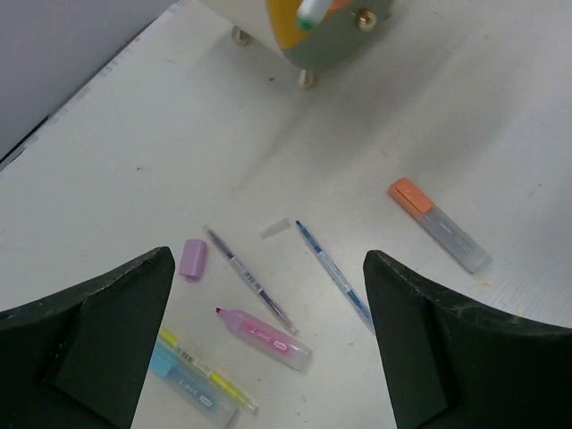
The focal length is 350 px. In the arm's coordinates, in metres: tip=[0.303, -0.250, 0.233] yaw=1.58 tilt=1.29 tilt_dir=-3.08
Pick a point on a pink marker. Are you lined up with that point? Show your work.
Pink marker: at (248, 328)
Where the gripper would land, going straight down: (312, 320)
Gap right in the image ≈ -0.061 m
Gap up in the image ≈ -0.008 m
Image right, in the arm's axes = (cos(yaw), sin(yaw)) = (cos(1.58), sin(1.58)) = (-0.009, 1.000)
Image up, in the arm's axes = (-sin(yaw), cos(yaw)) = (-1.000, -0.009)
Move = gap right × image right + gap up × image up = -0.061 × (-0.009, 1.000) + (-0.008) × (-1.000, -0.009) = (0.009, -0.061) m
Goal = tip + move = (0.303, -0.250) + (0.009, -0.061) = (0.312, -0.311) m
Length of the move = √(0.009² + (-0.061)²) = 0.062 m
Lined up (within 0.02 m)? 0.062 ≥ 0.02, so no
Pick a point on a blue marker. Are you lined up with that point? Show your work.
Blue marker: at (165, 364)
Where the gripper would land, going straight down: (312, 320)
Gap right in the image ≈ -0.143 m
Gap up in the image ≈ -0.043 m
Image right, in the arm's axes = (cos(yaw), sin(yaw)) = (cos(1.58), sin(1.58)) = (-0.009, 1.000)
Image up, in the arm's axes = (-sin(yaw), cos(yaw)) = (-1.000, -0.009)
Move = gap right × image right + gap up × image up = -0.143 × (-0.009, 1.000) + (-0.043) × (-1.000, -0.009) = (0.044, -0.143) m
Goal = tip + move = (0.303, -0.250) + (0.044, -0.143) = (0.347, -0.393) m
Length of the move = √(0.044² + (-0.143)²) = 0.150 m
Lined up (within 0.02 m)? 0.150 ≥ 0.02, so no
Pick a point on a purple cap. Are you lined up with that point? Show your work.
Purple cap: at (191, 265)
Where the gripper would land, going straight down: (312, 320)
Gap right in the image ≈ -0.124 m
Gap up in the image ≈ 0.054 m
Image right, in the arm's axes = (cos(yaw), sin(yaw)) = (cos(1.58), sin(1.58)) = (-0.009, 1.000)
Image up, in the arm's axes = (-sin(yaw), cos(yaw)) = (-1.000, -0.009)
Move = gap right × image right + gap up × image up = -0.124 × (-0.009, 1.000) + 0.054 × (-1.000, -0.009) = (-0.053, -0.124) m
Goal = tip + move = (0.303, -0.250) + (-0.053, -0.124) = (0.250, -0.374) m
Length of the move = √((-0.053)² + (-0.124)²) = 0.135 m
Lined up (within 0.02 m)? 0.135 ≥ 0.02, so no
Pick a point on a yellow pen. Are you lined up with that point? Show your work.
Yellow pen: at (189, 357)
Where the gripper would land, going straight down: (312, 320)
Gap right in the image ≈ -0.122 m
Gap up in the image ≈ -0.035 m
Image right, in the arm's axes = (cos(yaw), sin(yaw)) = (cos(1.58), sin(1.58)) = (-0.009, 1.000)
Image up, in the arm's axes = (-sin(yaw), cos(yaw)) = (-1.000, -0.009)
Move = gap right × image right + gap up × image up = -0.122 × (-0.009, 1.000) + (-0.035) × (-1.000, -0.009) = (0.036, -0.122) m
Goal = tip + move = (0.303, -0.250) + (0.036, -0.122) = (0.339, -0.372) m
Length of the move = √(0.036² + (-0.122)²) = 0.127 m
Lined up (within 0.02 m)? 0.127 ≥ 0.02, so no
